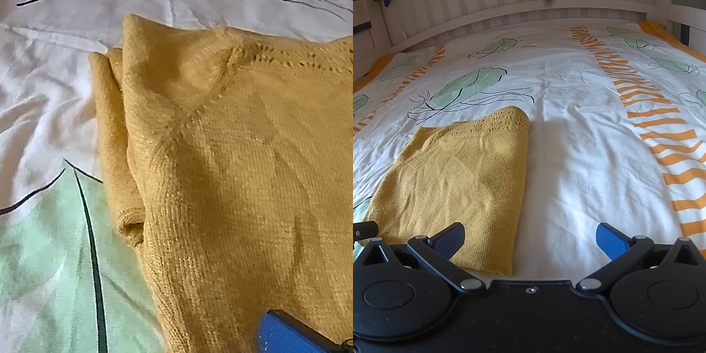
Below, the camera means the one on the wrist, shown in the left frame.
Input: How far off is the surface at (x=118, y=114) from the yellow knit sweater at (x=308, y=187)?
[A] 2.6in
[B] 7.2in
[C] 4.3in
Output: [C]
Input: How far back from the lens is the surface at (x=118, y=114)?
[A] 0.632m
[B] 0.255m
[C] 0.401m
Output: [B]
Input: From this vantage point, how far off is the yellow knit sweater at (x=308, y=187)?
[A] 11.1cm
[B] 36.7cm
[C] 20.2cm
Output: [C]
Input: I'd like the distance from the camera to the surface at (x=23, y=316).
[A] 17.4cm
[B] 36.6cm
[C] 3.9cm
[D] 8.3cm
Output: [A]
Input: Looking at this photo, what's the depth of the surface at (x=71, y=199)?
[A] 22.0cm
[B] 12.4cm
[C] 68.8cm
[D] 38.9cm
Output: [A]
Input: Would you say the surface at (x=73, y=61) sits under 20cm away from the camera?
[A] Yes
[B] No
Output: [B]
